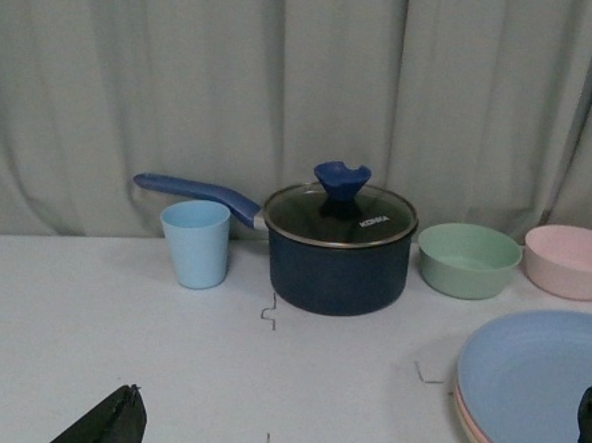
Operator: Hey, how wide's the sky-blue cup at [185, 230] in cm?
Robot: About 6.4 centimetres across.
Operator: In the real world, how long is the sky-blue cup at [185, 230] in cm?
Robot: Roughly 10.2 centimetres.
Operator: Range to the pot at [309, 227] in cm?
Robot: The pot at [309, 227] sits about 54.6 centimetres away.
